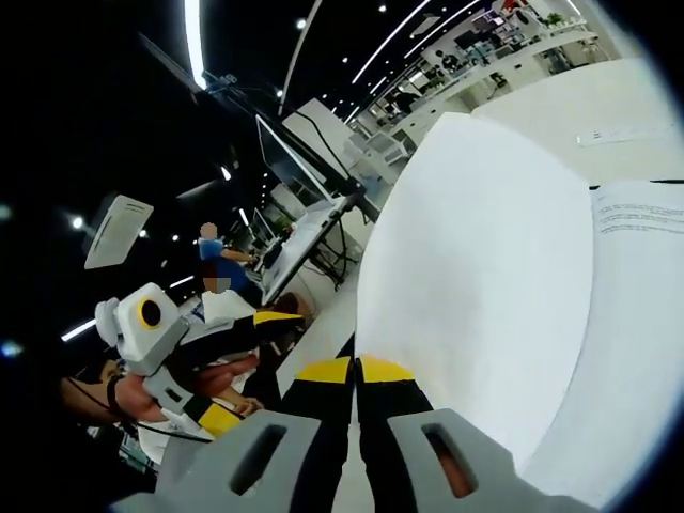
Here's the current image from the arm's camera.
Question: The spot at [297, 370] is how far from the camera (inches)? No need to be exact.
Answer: Depth: 15 inches.

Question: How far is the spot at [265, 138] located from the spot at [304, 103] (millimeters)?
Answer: Roughly 5020 millimeters.

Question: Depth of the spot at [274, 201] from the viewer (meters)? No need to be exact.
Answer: About 5.30 meters from the camera.

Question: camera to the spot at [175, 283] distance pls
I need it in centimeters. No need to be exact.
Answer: Looks like 404 centimeters.

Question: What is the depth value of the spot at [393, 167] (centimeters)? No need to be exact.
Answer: About 315 centimeters.

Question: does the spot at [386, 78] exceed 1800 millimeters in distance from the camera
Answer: Yep.

